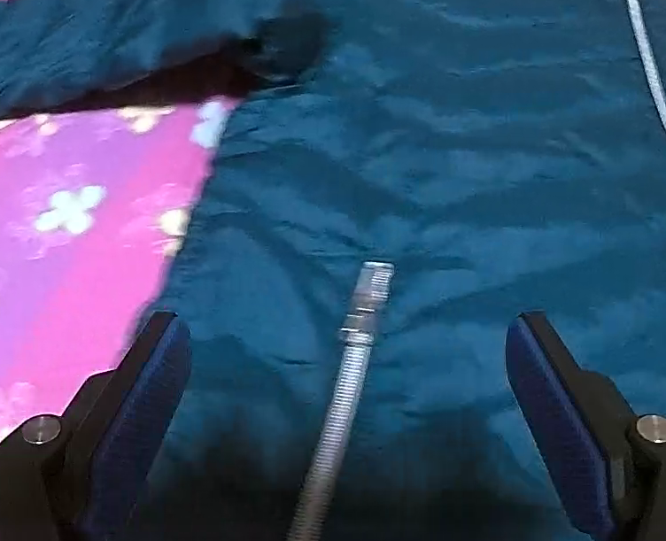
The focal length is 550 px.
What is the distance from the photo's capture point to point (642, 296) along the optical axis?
14.3cm

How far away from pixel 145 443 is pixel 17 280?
0.122m

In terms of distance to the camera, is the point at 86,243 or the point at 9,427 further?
the point at 86,243

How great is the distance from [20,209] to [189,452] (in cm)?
13.1

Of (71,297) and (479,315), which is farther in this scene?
(71,297)

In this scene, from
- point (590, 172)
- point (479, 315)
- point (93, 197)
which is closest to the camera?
point (479, 315)

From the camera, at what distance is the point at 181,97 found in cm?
24.0

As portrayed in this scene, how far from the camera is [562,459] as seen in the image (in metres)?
0.084

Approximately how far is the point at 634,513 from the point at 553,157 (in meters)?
0.143

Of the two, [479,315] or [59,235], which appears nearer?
[479,315]

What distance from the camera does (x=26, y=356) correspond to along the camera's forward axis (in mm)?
161

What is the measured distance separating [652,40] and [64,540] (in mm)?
312

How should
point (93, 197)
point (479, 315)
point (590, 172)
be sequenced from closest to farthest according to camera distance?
point (479, 315)
point (590, 172)
point (93, 197)

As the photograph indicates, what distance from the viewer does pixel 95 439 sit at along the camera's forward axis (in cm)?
7.7

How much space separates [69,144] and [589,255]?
216 millimetres

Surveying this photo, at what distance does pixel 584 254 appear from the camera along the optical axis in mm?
153

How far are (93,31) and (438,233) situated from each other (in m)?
0.190

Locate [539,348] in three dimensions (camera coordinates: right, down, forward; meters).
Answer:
(0.039, 0.016, 0.098)

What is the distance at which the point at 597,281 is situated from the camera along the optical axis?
0.483 feet

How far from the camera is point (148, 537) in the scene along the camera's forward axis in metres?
0.126

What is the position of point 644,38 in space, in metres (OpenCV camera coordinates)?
(0.166, -0.117, 0.235)

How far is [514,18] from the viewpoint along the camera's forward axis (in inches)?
9.31

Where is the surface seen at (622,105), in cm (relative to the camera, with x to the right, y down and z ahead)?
(12.3, -6.6, 19.9)
